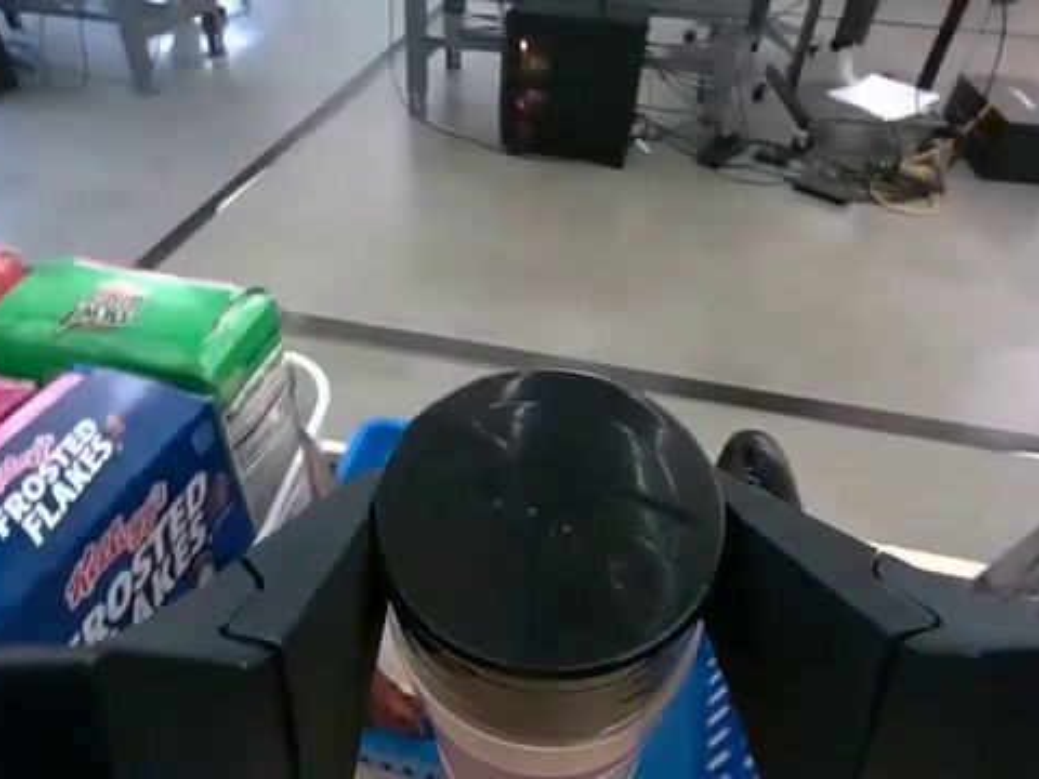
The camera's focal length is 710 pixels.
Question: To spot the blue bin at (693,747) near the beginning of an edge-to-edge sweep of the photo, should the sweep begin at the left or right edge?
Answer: right

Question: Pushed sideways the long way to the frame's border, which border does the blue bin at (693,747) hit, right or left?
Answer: left

